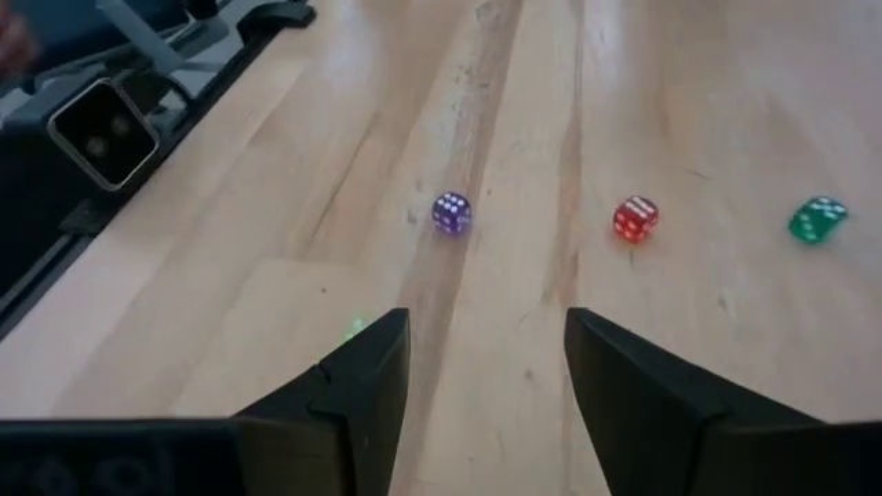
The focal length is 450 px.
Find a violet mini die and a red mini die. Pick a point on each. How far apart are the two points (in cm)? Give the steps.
Violet mini die: pixel (451, 214), depth ≈ 19.9 cm
Red mini die: pixel (634, 218), depth ≈ 19.1 cm
Gap in the image plane ≈ 7.8 cm
Depth gap = 19.9 - 19.1 = 0.8 cm
Total distance = √(gap in the image plane² + depth gap²) = √(7.8² + 0.8²) = 7.8 cm
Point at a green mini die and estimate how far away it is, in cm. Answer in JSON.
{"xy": [819, 219], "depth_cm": 18.2}
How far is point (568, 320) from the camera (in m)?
0.104
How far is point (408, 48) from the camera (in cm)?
31.7
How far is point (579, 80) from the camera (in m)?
0.276
